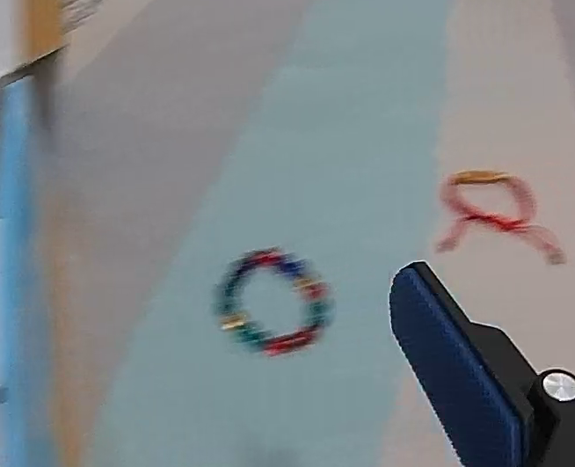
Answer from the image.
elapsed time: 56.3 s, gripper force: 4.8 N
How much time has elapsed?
56.3 s
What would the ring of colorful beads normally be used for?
Wearing on the wrist as jewelry
Q: distance between the point at (165, 381) and the spot at (338, 40)? Reply in plain English.
That's roughly 34.9 centimetres.
Check whether the point at (271, 312) lies at a greater depth than the spot at (338, 40).
no
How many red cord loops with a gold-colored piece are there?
There is one red cord loop with a gold-colored piece.
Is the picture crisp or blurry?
The picture is blurry, with soft edges on the items lying on the surface.
Give the depth of the point at (314, 326) relative to the camera. Reply in plain English.
It's 31.3 centimetres away.
